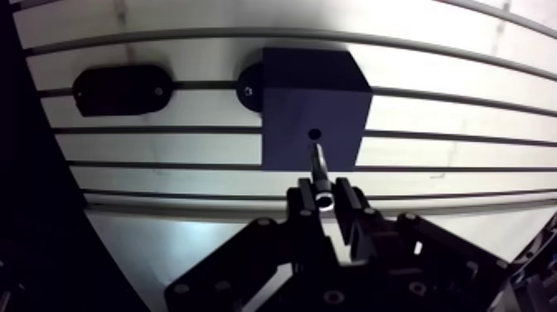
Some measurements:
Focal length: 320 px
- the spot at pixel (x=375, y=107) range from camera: 0.29 m.
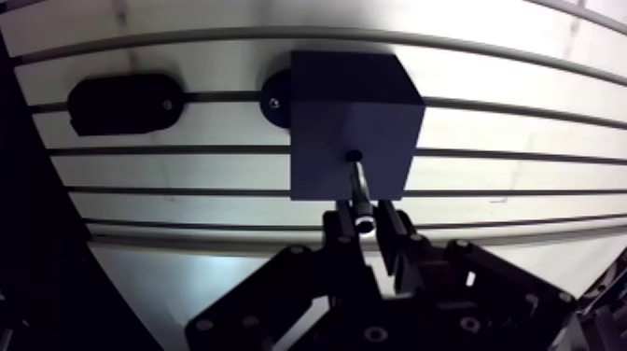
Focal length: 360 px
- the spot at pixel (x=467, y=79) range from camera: 0.25 m.
